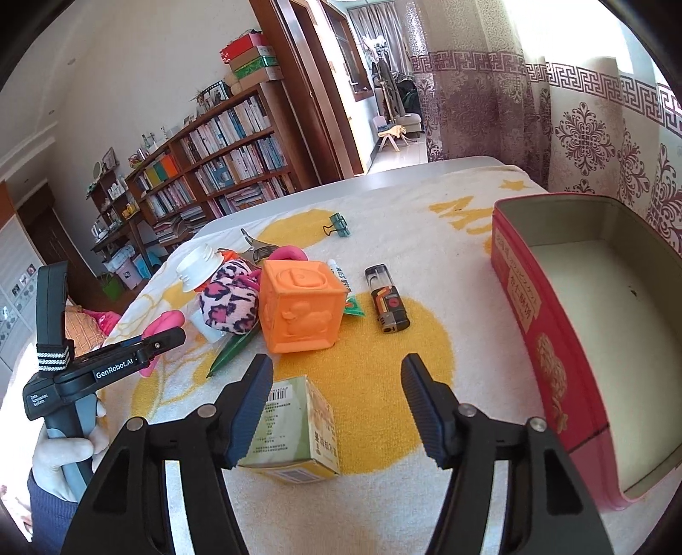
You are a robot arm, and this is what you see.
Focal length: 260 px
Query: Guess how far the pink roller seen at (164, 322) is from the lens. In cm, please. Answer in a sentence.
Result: Judging by eye, the pink roller seen at (164, 322) is 22.3 centimetres from the camera.
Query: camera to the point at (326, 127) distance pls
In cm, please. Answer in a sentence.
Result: Measured from the camera, the point at (326, 127) is 130.0 centimetres away.
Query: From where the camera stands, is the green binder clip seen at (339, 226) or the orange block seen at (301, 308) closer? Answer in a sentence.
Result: Comparing how far the green binder clip seen at (339, 226) and the orange block seen at (301, 308) are from the camera, the nearer is the orange block.
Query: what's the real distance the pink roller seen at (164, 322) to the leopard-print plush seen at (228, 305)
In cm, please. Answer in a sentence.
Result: The real-world distance between the pink roller seen at (164, 322) and the leopard-print plush seen at (228, 305) is approximately 9.4 centimetres.
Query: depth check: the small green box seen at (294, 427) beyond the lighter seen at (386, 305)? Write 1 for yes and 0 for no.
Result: 0
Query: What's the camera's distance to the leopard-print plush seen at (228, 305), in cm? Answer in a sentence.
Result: The distance from the camera to the leopard-print plush seen at (228, 305) is 19.7 centimetres.
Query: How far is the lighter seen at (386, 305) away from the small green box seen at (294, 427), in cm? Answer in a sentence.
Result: Between the lighter seen at (386, 305) and the small green box seen at (294, 427), the distance is 12.6 centimetres.
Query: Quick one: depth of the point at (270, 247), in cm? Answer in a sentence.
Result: In camera coordinates, the point at (270, 247) has a depth of 33.3 centimetres.
